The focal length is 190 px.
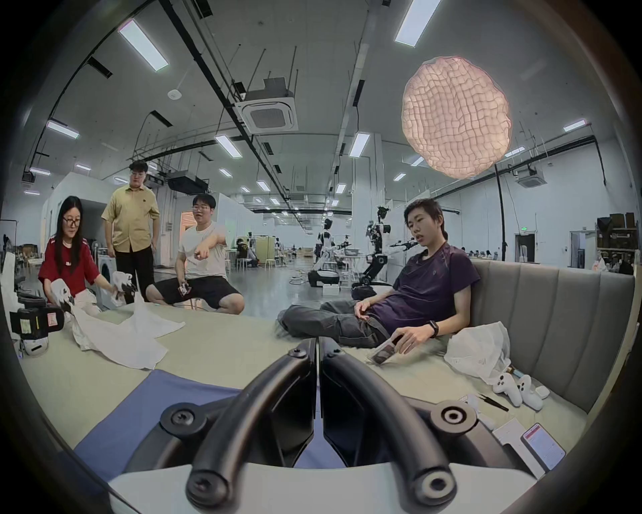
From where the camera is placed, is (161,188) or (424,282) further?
(161,188)

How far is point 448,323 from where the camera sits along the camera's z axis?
0.590m

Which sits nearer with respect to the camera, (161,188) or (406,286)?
(406,286)

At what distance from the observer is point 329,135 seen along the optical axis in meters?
5.609

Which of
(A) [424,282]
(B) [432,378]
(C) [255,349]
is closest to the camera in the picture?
(B) [432,378]

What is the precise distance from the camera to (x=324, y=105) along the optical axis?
4049 mm

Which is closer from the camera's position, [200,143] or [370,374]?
[370,374]

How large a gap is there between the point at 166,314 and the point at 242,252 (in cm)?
602.8

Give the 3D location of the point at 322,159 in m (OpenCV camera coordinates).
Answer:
(0.037, -3.827, 6.820)

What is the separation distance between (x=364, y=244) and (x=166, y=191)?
7935 millimetres

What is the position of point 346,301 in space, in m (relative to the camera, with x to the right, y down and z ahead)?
(0.157, 0.264, 1.132)

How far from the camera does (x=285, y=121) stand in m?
2.980

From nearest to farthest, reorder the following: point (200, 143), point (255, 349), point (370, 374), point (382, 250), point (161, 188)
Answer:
point (370, 374)
point (255, 349)
point (382, 250)
point (200, 143)
point (161, 188)

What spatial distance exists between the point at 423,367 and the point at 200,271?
61.39 inches

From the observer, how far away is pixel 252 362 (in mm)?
557

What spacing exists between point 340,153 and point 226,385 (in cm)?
700.9

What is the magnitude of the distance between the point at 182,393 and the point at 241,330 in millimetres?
475

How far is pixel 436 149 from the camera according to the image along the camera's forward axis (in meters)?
1.022

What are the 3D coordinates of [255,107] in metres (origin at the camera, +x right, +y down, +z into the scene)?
(-1.112, -2.560, 2.453)

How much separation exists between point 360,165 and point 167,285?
6402 millimetres

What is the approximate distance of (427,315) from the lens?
0.689 m

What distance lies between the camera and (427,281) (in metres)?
0.746

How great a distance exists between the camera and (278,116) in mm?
2805
